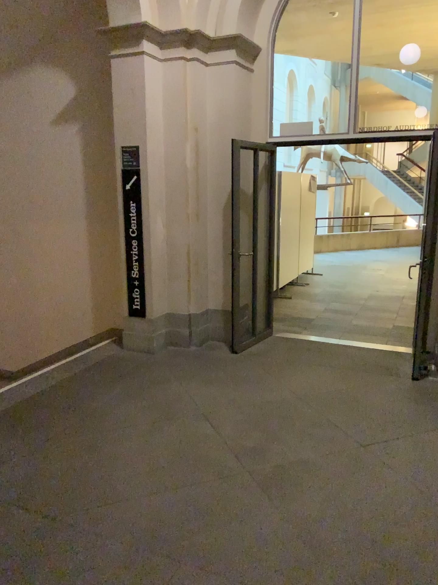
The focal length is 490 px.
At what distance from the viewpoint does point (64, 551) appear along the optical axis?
2.30m

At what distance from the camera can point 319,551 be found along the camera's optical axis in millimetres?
2291

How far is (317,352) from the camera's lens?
16.4 ft

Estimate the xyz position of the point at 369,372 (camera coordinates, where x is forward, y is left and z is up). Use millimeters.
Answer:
(4445, -1368, -746)

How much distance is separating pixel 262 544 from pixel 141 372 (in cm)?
242

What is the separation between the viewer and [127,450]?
3.16 metres

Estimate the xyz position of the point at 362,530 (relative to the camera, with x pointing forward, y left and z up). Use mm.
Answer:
(2432, -714, -1195)

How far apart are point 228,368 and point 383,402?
4.73ft

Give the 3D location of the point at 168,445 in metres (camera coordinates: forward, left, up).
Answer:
(3.23, 0.34, -1.03)

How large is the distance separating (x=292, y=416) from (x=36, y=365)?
2.53 metres

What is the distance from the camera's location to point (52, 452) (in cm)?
313

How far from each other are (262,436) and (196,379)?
113cm

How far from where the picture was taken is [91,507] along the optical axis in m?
2.60

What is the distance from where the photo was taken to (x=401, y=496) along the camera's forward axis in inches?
106

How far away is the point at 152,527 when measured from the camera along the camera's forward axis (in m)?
2.44

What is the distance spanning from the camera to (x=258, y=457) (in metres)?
3.09

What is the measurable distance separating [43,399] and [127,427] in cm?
90
